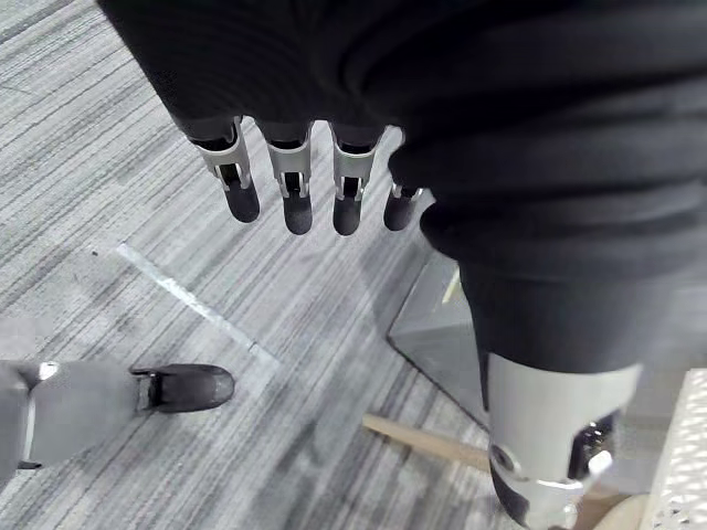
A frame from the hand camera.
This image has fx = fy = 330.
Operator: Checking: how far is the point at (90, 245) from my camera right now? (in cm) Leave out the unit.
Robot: 51.6
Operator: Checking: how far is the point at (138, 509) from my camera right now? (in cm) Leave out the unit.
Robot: 45.6
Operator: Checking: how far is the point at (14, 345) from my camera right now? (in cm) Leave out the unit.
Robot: 44.7
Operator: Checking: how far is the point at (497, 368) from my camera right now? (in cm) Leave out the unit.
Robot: 7.8
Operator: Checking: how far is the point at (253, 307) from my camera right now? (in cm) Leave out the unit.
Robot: 57.3
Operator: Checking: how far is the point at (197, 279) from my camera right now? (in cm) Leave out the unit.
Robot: 55.3
